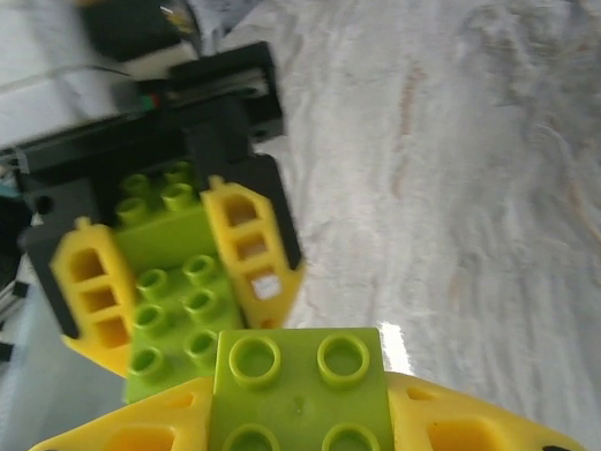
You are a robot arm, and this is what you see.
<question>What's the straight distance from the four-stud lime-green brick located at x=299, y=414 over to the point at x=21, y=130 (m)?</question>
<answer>0.070 metres</answer>
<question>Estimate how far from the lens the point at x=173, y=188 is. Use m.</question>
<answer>0.146 metres</answer>
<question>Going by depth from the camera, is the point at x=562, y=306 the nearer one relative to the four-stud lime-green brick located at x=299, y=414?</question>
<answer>no</answer>
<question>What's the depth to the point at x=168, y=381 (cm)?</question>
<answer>11.8 centimetres</answer>
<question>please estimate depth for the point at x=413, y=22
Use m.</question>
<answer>0.391 metres</answer>
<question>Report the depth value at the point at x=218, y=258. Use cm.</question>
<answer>14.9 centimetres</answer>
